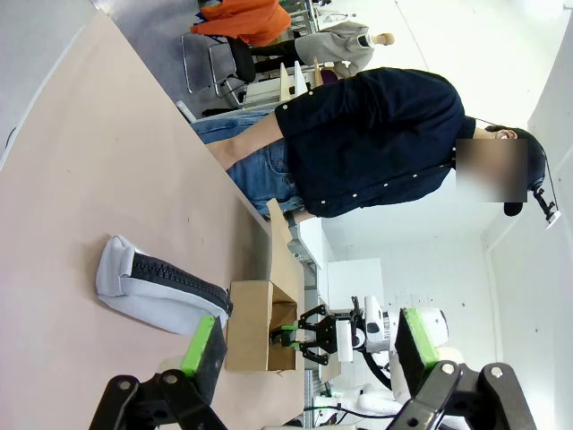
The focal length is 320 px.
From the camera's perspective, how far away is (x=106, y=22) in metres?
0.333

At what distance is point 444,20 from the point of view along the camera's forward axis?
200.8 centimetres

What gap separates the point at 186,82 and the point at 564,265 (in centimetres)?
309.8

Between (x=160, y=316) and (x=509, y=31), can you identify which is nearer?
(x=160, y=316)

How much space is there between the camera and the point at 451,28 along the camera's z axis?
80.15 inches

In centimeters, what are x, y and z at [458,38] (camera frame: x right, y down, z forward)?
(139.4, -146.6, 208.0)

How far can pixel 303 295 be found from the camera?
4.165 feet

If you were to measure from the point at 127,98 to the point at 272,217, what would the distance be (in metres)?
0.405

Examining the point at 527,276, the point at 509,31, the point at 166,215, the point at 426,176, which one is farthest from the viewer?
the point at 527,276

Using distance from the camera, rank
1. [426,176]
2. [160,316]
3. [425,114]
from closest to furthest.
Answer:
[160,316]
[425,114]
[426,176]

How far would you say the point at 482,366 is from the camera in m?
2.828

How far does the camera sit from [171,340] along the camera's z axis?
43.6 cm

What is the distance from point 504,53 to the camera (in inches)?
77.95

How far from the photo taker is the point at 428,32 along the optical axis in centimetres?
214.9

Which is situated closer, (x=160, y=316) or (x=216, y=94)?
(x=160, y=316)

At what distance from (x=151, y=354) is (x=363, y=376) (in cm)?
324.6

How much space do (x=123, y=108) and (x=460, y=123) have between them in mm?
793

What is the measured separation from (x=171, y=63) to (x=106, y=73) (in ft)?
6.668

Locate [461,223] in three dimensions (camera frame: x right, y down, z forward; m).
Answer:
(1.824, 0.038, 3.057)

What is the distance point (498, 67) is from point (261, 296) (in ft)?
9.045

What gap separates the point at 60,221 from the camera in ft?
0.905

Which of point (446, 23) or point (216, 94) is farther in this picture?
point (216, 94)

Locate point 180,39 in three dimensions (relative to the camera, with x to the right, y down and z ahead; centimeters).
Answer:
(-82.8, -139.8, 215.9)
